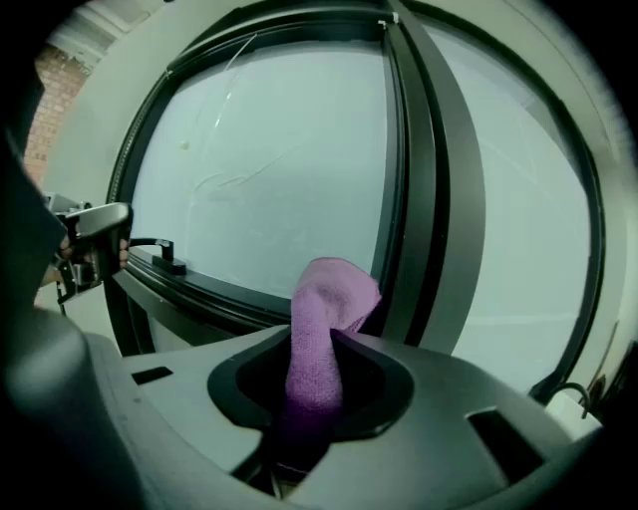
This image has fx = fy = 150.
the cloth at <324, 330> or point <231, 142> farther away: Point <231, 142>.
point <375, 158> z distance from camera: 21 centimeters.
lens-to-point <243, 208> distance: 24 centimeters.
